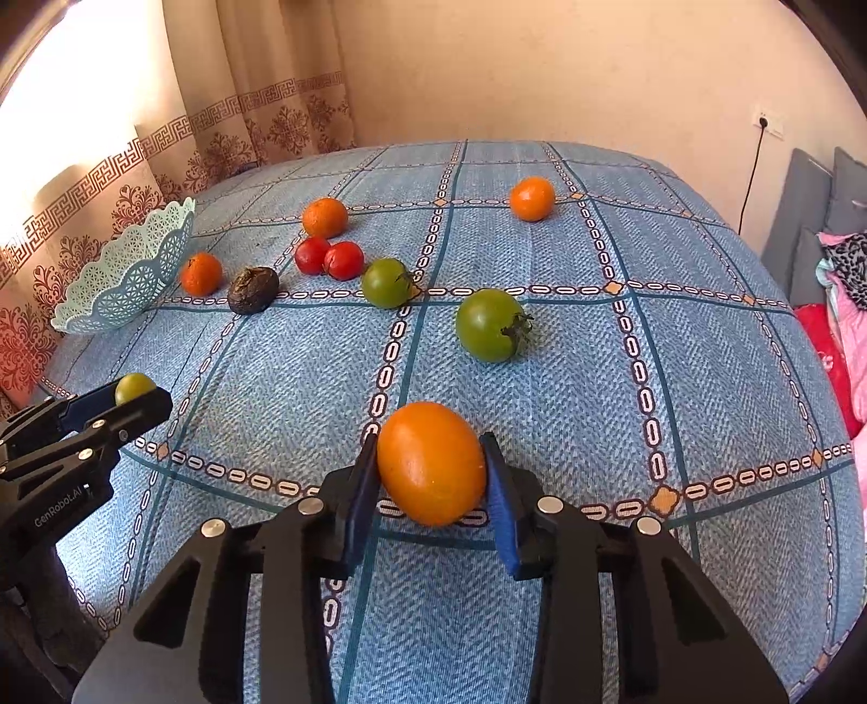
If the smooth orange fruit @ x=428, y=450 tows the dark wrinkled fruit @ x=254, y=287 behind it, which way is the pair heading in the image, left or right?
right
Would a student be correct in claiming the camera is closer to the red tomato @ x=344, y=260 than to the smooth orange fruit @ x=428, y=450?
no
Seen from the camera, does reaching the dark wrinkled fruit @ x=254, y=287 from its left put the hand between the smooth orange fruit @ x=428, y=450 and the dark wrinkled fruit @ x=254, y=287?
no
